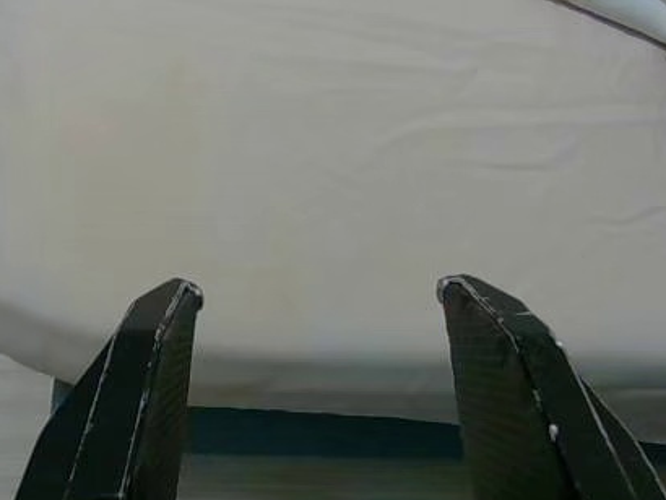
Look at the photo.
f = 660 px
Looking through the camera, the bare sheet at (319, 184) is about 27.7 centimeters away.
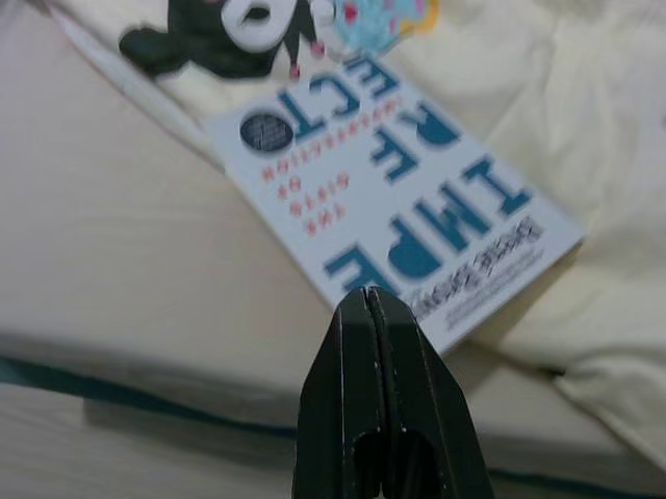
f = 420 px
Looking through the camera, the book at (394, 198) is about 25.2 centimeters away.
